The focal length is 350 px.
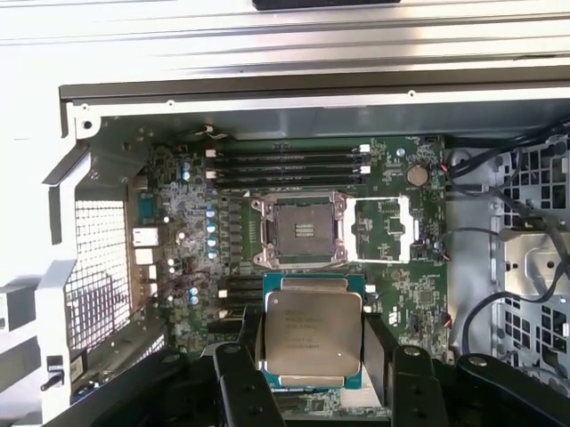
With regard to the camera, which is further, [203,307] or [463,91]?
[203,307]

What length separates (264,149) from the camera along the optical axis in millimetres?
351

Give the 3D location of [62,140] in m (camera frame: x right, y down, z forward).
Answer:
(-0.130, -0.045, 0.203)

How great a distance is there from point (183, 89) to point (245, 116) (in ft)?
0.221

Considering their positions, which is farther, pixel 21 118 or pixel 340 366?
pixel 21 118

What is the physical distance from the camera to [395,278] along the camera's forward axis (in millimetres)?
356

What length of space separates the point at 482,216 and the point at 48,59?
19.30 inches

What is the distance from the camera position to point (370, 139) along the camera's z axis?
349 millimetres

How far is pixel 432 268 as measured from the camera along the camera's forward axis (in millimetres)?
357

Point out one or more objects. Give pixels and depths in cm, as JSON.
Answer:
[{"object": "green motherboard", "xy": [178, 231], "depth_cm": 34.9}, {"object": "cpu", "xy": [311, 333], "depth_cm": 15.7}]

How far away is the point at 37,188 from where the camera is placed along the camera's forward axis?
0.710 ft

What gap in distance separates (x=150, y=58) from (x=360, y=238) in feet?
0.956

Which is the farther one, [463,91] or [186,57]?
[186,57]

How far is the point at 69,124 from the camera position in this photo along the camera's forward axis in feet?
0.667

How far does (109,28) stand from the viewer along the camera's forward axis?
371 millimetres

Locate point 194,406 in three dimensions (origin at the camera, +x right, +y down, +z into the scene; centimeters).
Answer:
(-2.7, 5.5, 10.2)

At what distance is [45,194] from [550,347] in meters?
0.404

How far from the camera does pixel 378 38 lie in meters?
0.368
